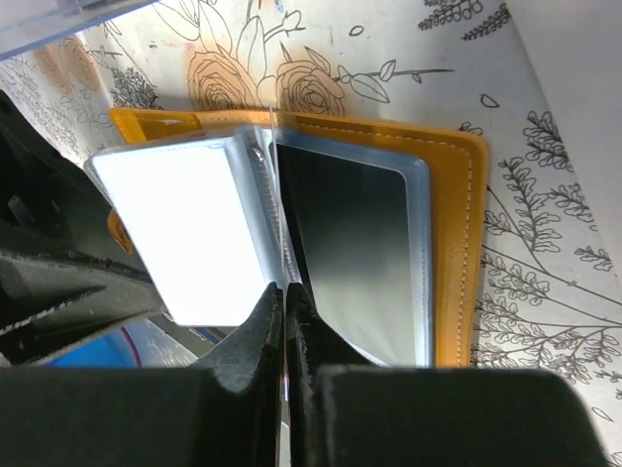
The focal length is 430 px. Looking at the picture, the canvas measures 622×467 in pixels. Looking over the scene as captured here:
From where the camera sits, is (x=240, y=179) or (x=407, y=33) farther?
(x=240, y=179)

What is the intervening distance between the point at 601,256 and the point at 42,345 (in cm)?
21.6

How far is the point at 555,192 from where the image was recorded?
0.323ft

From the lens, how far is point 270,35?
4.86 inches

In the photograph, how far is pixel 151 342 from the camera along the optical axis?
0.51 meters

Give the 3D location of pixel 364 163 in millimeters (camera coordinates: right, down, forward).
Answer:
(16, -21, 127)

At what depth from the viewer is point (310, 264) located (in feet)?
0.55

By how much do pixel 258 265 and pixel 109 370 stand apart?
137 mm

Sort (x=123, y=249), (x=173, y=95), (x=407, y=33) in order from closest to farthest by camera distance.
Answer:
1. (x=407, y=33)
2. (x=173, y=95)
3. (x=123, y=249)

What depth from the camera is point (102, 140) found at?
248 millimetres

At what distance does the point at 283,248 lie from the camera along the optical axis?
6.74 inches

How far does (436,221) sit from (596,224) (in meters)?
0.04

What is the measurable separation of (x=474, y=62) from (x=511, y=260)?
0.172 feet

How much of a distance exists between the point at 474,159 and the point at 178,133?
0.12 meters

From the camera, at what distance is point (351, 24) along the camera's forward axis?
10.6 centimetres

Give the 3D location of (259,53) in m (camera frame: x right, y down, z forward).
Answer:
(-0.016, -0.055, 0.130)

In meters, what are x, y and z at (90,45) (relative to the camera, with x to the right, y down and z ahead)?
(-0.102, -0.087, 0.192)

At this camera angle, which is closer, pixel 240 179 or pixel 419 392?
pixel 419 392

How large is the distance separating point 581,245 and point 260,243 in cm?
10.4

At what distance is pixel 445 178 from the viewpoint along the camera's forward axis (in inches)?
4.52

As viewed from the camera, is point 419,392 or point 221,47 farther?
point 221,47

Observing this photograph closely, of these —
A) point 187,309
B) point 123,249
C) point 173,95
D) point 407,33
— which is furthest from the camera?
point 123,249

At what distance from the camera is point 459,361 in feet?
0.50
